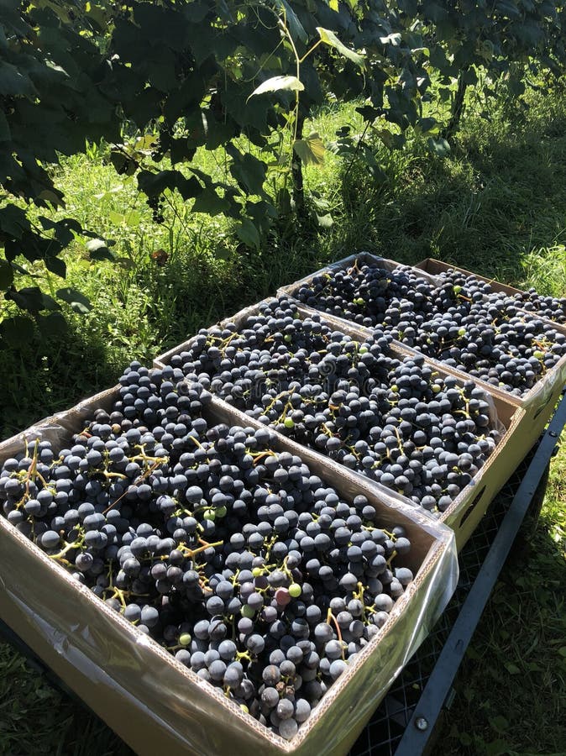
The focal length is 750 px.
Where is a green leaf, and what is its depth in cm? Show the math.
Location: (279, 85)
Opposite edges: (249, 95), (301, 82)
Span in the image = √((301 - 249)² + (95 - 82)²) = 54 px
Real span ≈ 10.5 cm
Distance from the camera = focal length × real span / span in the image = 750 × 10.5 / 54 = 145.8 cm
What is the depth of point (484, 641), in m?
1.835
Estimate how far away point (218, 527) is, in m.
1.380
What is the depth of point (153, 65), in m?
1.798
